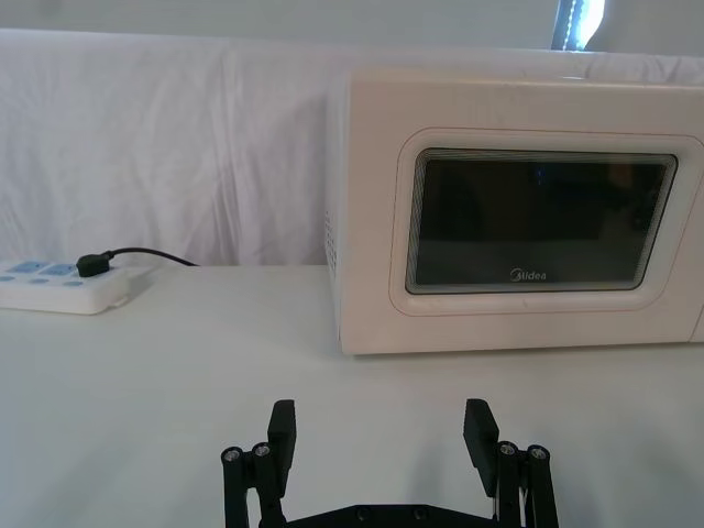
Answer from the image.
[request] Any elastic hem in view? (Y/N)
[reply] N
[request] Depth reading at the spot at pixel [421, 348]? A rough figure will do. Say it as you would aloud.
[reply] forty centimetres
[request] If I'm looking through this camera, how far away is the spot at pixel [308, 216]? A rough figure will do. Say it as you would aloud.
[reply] sixty-nine centimetres
